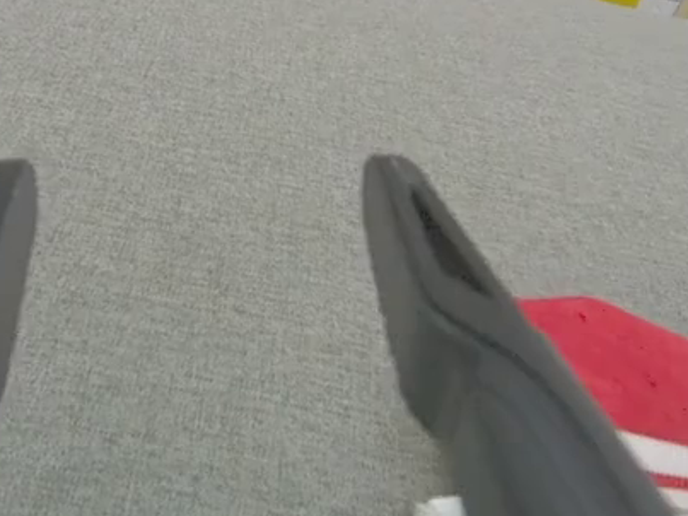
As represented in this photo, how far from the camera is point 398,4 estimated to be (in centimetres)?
40.1

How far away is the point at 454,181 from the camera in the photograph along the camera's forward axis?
0.977 feet

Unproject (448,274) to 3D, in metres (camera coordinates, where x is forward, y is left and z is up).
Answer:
(0.094, -0.011, -0.001)

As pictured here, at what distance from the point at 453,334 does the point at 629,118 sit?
303 millimetres

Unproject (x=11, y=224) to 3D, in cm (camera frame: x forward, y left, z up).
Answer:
(9.1, 3.8, 0.3)

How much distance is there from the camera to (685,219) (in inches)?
12.51

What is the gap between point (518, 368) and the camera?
0.082 metres

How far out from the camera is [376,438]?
0.730ft

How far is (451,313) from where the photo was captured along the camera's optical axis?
0.284ft

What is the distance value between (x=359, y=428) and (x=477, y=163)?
4.84 inches

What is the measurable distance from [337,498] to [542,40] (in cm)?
27.0

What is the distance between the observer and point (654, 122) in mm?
367

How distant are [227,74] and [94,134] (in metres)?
0.065

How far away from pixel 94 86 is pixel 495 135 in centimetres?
15.0

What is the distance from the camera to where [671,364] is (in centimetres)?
24.1

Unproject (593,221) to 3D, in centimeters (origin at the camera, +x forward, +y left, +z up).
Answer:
(30.1, -8.2, 1.4)

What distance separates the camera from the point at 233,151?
0.280 meters

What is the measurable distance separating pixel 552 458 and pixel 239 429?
0.147 metres
